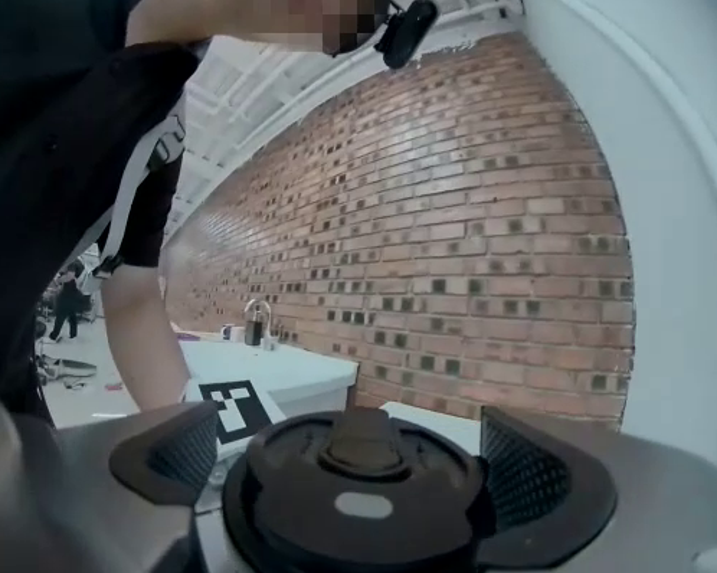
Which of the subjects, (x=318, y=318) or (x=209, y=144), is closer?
(x=318, y=318)

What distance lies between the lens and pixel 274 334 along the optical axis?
1065 mm

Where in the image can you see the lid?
(360,494)

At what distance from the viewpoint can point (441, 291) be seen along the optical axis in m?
0.645

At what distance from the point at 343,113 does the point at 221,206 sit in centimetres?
168.2

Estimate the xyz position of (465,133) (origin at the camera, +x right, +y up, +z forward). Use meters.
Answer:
(0.398, 0.566, 0.683)

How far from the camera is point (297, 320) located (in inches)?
38.65

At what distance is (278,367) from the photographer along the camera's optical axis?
2.207 ft

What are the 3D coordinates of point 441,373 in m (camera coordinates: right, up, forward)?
(0.246, -0.252, 0.594)

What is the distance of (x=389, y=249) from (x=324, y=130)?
37.99 inches

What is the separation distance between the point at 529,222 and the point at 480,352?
392 mm

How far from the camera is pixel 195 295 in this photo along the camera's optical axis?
2054 millimetres

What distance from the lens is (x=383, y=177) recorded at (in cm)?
85.1

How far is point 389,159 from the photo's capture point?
854 mm

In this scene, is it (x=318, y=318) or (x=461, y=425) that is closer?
(x=461, y=425)

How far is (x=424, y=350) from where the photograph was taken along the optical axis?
25.13 inches

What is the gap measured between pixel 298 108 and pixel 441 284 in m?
1.676

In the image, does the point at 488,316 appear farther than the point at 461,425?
Yes
